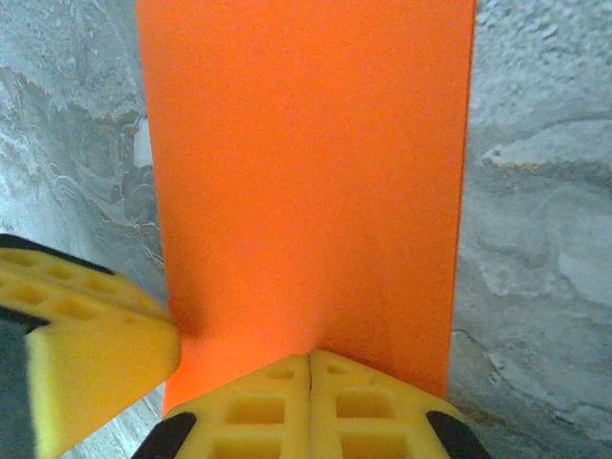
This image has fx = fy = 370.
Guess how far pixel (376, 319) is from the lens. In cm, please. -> Maybe 8 cm.
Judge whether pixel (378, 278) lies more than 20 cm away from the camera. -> no
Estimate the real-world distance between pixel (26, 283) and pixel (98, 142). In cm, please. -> Estimated: 7 cm.
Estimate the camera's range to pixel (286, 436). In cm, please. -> Around 6 cm.
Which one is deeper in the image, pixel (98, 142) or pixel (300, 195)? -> Pixel (98, 142), I'd say.
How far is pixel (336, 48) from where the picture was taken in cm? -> Roughly 8 cm from the viewpoint.
